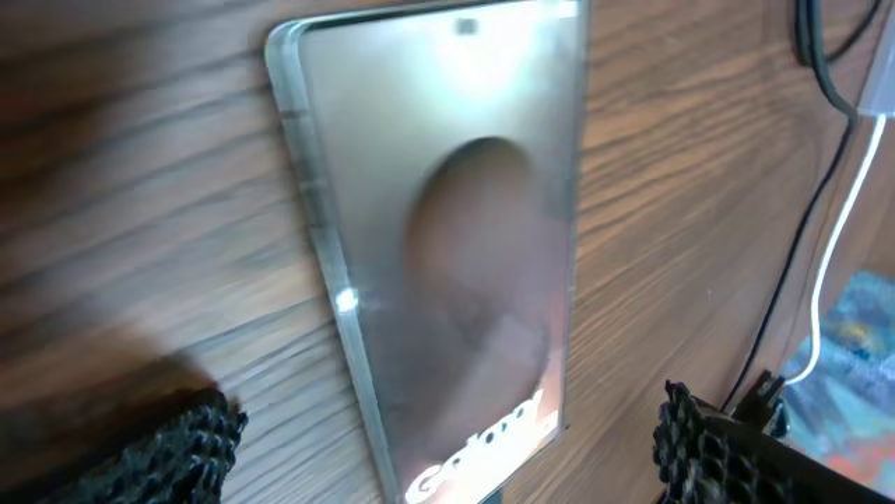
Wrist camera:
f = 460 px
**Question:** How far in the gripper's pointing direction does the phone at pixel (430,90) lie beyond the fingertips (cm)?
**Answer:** 2.7

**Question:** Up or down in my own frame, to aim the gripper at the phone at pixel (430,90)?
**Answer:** up

